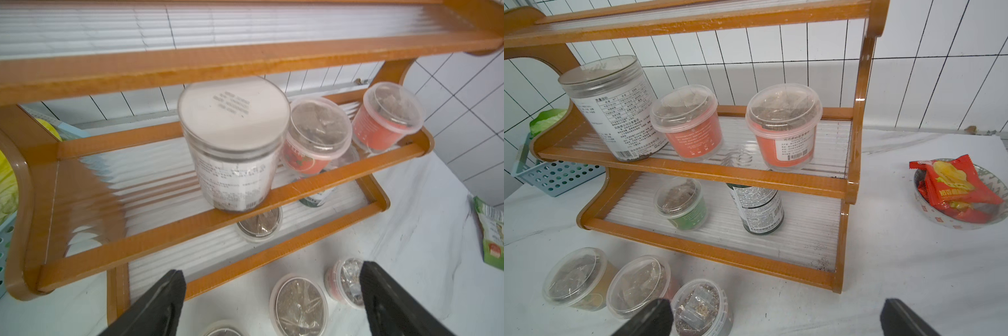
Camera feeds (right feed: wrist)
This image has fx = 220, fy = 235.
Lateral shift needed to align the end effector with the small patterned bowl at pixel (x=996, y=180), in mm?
324mm right

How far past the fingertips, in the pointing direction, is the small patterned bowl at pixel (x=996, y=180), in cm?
23.6cm

